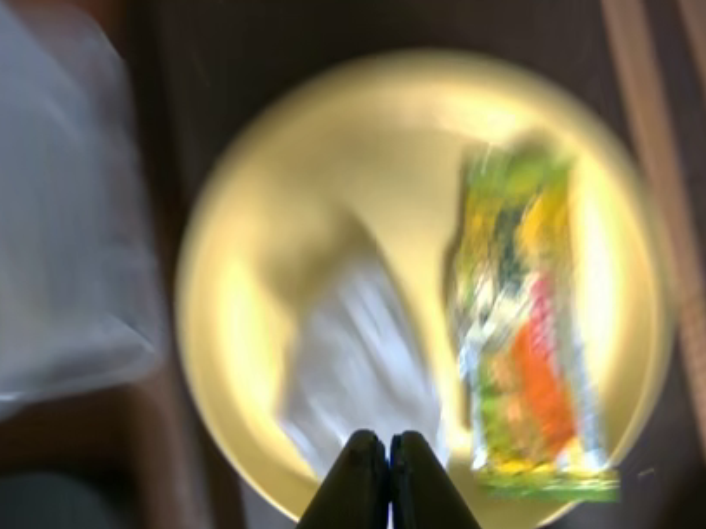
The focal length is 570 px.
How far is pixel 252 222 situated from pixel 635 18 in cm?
18.9

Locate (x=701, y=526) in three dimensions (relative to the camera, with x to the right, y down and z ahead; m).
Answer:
(0.150, 0.113, 0.234)

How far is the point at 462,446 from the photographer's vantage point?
0.717 feet

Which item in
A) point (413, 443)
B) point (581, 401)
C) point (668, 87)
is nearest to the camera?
point (413, 443)

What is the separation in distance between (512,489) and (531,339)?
0.06 m

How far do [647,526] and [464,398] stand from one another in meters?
0.10

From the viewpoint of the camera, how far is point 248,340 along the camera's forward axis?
22.1 centimetres

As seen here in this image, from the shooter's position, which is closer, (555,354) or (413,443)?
(413,443)

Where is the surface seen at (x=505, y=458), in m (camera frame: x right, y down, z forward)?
(0.058, 0.074, 0.212)

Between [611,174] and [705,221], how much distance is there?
49 mm

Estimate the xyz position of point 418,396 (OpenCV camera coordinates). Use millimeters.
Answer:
(26, 52, 220)

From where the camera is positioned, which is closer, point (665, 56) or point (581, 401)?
point (581, 401)

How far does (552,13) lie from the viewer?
24.0 cm

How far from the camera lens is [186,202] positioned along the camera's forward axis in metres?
0.23

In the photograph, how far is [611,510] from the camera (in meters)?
0.23

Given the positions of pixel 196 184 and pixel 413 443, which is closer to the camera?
pixel 413 443

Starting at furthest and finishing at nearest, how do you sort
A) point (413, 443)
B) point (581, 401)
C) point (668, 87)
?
point (668, 87) > point (581, 401) > point (413, 443)

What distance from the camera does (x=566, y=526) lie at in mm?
231

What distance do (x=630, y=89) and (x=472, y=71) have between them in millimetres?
71

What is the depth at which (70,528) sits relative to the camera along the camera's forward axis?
0.22 metres

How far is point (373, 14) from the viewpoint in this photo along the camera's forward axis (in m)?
0.24

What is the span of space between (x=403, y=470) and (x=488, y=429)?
149mm

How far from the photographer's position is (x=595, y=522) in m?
0.23
